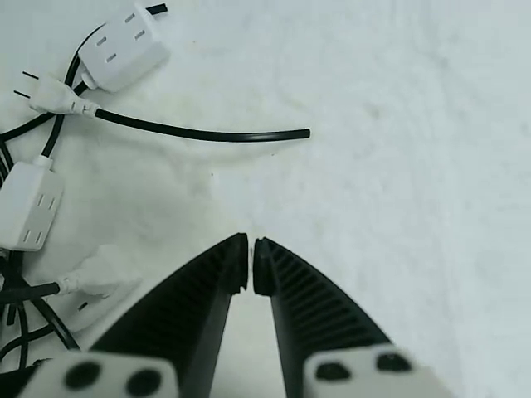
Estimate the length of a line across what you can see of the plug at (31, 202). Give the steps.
Physical span ≈ 5.0 cm
Edges: (31, 163), (31, 250)
Span in pixels = 250 - 163 = 87 px
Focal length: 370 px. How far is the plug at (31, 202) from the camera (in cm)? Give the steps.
Depth = focal length · physical span / span in pixels = 370 · 5.0 / 87 = 21.3 cm
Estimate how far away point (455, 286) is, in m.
0.20
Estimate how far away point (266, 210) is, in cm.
21.9
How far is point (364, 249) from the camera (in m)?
0.21
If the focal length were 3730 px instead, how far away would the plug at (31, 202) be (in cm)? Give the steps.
Depth = focal length · physical span / span in pixels = 3730 · 5.0 / 87 = 214.4 cm
